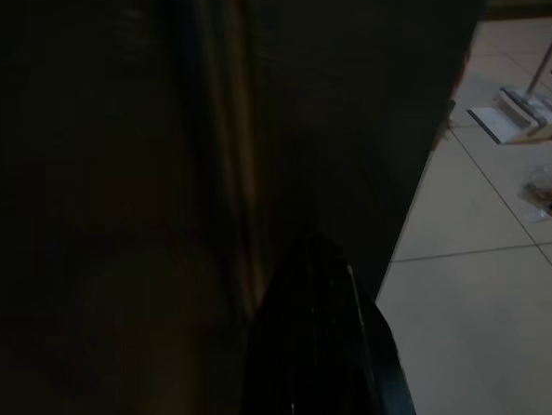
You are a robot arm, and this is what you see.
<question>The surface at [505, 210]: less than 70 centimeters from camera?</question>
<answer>Nope.</answer>
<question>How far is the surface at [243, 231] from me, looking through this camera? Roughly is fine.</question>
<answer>I'd say 10 centimeters.</answer>
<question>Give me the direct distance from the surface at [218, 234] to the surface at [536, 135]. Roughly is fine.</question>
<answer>~142 centimeters</answer>
